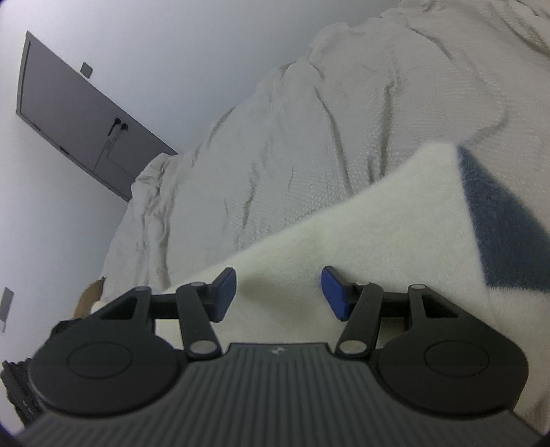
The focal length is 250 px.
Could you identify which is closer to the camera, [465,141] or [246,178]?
[465,141]

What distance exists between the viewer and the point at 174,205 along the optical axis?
24.64 inches

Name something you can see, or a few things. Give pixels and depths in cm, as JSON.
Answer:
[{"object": "bed cover", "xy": [309, 138], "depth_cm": 34.0}, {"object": "grey door", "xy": [76, 113], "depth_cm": 127.2}]

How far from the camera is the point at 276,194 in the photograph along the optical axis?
0.328 meters

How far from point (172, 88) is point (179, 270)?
112.1 cm

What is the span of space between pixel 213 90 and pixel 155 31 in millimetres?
445

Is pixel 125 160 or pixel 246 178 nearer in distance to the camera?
pixel 246 178

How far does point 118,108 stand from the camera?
1.251m

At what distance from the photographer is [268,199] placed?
0.333 m

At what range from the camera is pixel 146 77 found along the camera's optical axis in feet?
3.552

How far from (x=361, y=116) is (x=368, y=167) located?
0.303 feet

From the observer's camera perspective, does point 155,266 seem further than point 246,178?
Yes

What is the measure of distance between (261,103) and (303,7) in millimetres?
611

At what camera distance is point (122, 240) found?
859mm

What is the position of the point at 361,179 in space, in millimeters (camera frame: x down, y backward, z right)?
(-33, -235, 79)

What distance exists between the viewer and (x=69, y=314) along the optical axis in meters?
1.307

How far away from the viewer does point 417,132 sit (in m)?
0.223

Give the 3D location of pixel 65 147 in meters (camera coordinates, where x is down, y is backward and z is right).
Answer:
(-0.551, -1.535, -1.779)
